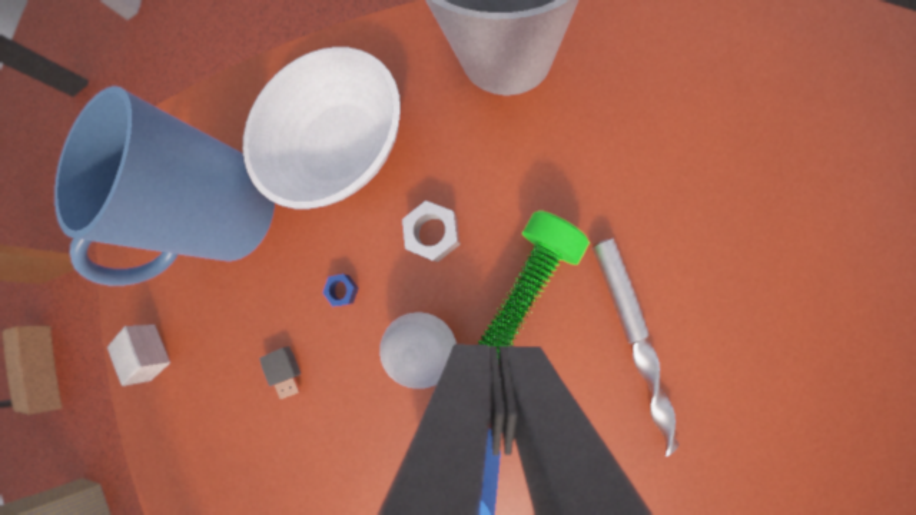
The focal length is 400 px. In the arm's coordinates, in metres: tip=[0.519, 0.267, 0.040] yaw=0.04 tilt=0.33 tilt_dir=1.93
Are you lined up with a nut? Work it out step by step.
Nut: at (420, 221)
Going straight down, the gripper lands at: (503, 334)
Offset right in the image ≈ -0.044 m
Offset up in the image ≈ 0.054 m
Image right, in the arm's axes = (cos(yaw), sin(yaw)) = (cos(0.04), sin(0.04)) = (0.999, 0.040)
Image up, in the arm's axes = (-sin(yaw), cos(yaw)) = (-0.040, 0.999)
Move = offset right × image right + offset up × image up = -0.044 × (0.999, 0.040) + 0.054 × (-0.040, 0.999) = (-0.046, 0.052) m
New position = tip + move = (0.519, 0.267) + (-0.046, 0.052) = (0.473, 0.319) m
Length of the move = √((-0.046)² + 0.052²) = 0.069 m
Lined up (within 0.02 m)? 0.069 ≥ 0.02, so no
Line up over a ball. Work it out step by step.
Ball: at (415, 349)
Going straight down, the gripper lands at: (503, 334)
Offset right in the image ≈ -0.036 m
Offset up in the image ≈ -0.008 m
Image right, in the arm's axes = (cos(yaw), sin(yaw)) = (cos(0.04), sin(0.04)) = (0.999, 0.040)
Image up, in the arm's axes = (-sin(yaw), cos(yaw)) = (-0.040, 0.999)
Move = offset right × image right + offset up × image up = -0.036 × (0.999, 0.040) + (-0.008) × (-0.040, 0.999) = (-0.036, -0.009) m
New position = tip + move = (0.519, 0.267) + (-0.036, -0.009) = (0.483, 0.258) m
Length of the move = √((-0.036)² + (-0.009)²) = 0.037 m
Lined up before moving (within 0.02 m)? 0.037 ≥ 0.02, so no
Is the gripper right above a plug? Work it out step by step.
Plug: at (281, 371)
Going straight down, the gripper lands at: (503, 334)
Offset right in the image ≈ -0.121 m
Offset up in the image ≈ -0.031 m
Image right, in the arm's axes = (cos(yaw), sin(yaw)) = (cos(0.04), sin(0.04)) = (0.999, 0.040)
Image up, in the arm's axes = (-sin(yaw), cos(yaw)) = (-0.040, 0.999)
Move = offset right × image right + offset up × image up = -0.121 × (0.999, 0.040) + (-0.031) × (-0.040, 0.999) = (-0.120, -0.036) m
New position = tip + move = (0.519, 0.267) + (-0.120, -0.036) = (0.399, 0.231) m
Length of the move = √((-0.120)² + (-0.036)²) = 0.125 m
Lined up (within 0.02 m)? 0.125 ≥ 0.02, so no
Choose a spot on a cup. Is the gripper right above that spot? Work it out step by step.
Cup: at (504, 39)
Going straight down, the gripper lands at: (503, 334)
Offset right in the image ≈ 0.001 m
Offset up in the image ≈ 0.119 m
Image right, in the arm's axes = (cos(yaw), sin(yaw)) = (cos(0.04), sin(0.04)) = (0.999, 0.040)
Image up, in the arm's axes = (-sin(yaw), cos(yaw)) = (-0.040, 0.999)
Move = offset right × image right + offset up × image up = 0.001 × (0.999, 0.040) + 0.119 × (-0.040, 0.999) = (-0.004, 0.119) m
New position = tip + move = (0.519, 0.267) + (-0.004, 0.119) = (0.515, 0.386) m
Length of the move = √((-0.004)² + 0.119²) = 0.119 m
Lined up (within 0.02 m)? 0.119 ≥ 0.02, so no
